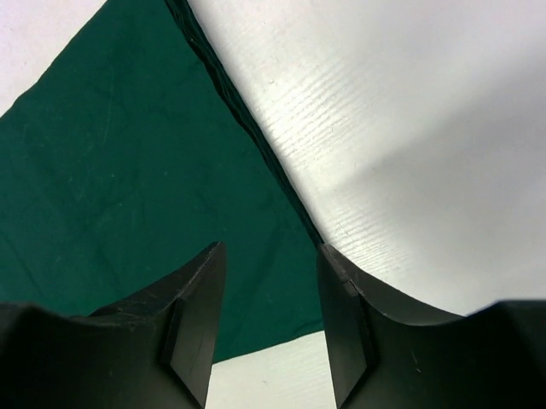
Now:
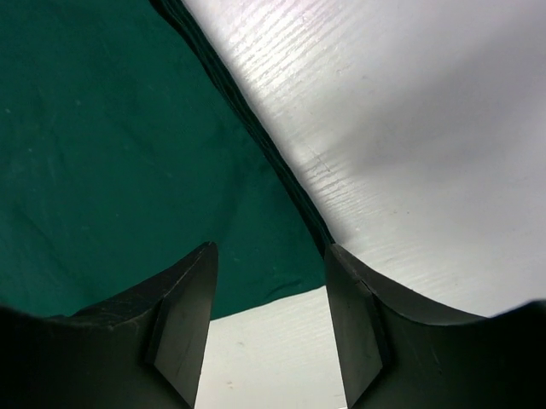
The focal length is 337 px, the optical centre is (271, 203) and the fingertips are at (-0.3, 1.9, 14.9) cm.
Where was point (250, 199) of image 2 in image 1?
[286, 251]
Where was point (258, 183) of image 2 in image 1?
[293, 239]
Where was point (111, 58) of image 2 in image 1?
[195, 145]
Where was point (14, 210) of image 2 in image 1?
[96, 250]
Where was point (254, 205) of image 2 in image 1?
[288, 256]
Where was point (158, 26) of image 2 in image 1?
[233, 128]
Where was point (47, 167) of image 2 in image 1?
[130, 218]
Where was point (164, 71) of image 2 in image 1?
[233, 156]
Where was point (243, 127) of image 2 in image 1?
[286, 198]
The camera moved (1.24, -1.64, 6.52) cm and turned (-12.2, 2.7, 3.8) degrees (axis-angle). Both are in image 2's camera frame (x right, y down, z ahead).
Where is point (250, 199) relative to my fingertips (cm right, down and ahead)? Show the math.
Match in image 1: (286, 251)
Lens distortion: small
With the camera's turn undone = (286, 251) rotated by (12.2, -2.7, -3.8) degrees = (271, 178)
Parallax in x = 271 - 250 = 21 px
Pixels from centre = 271 - 271 = 0 px
Depth = (focal length · move right - pixels from centre · move ahead) / parallax = (337 · 1.24 - 0 · 6.52) / 21 = (417.88 - 0) / 21 = 417.88 / 21 = 19.9 cm
Right of the camera = (x - centre x) · depth / focal length = (250 - 271) · 19.9 / 337 = -1.2 cm
Down from the camera = (y - centre y) · depth / focal length = (199 - 203) · 19.9 / 337 = -0.2 cm
Offset = (right, down, depth) - fingertips = (-1.2, -0.2, 19.9) - (-0.3, 1.9, 14.9) = (-0.9, -2.1, 5.0) cm
Between the fingers? no
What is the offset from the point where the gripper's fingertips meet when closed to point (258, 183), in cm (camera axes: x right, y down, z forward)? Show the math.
Match in image 1: (293, 239)
Lens distortion: small
With the camera's turn undone = (293, 239) rotated by (12.2, -2.7, -3.8) degrees = (277, 166)
Parallax in x = 277 - 258 = 19 px
Pixels from centre = 277 - 271 = 6 px
Depth = (focal length · move right - pixels from centre · move ahead) / parallax = (337 · 1.24 - 6 · 6.52) / 19 = (417.88 - 39.12) / 19 = 378.76 / 19 = 19.9 cm
Right of the camera = (x - centre x) · depth / focal length = (258 - 271) · 19.9 / 337 = -0.8 cm
Down from the camera = (y - centre y) · depth / focal length = (183 - 203) · 19.9 / 337 = -1.2 cm
Offset = (right, down, depth) - fingertips = (-0.8, -1.2, 19.9) - (-0.3, 1.9, 14.9) = (-0.5, -3.1, 5.0) cm
Between the fingers? no
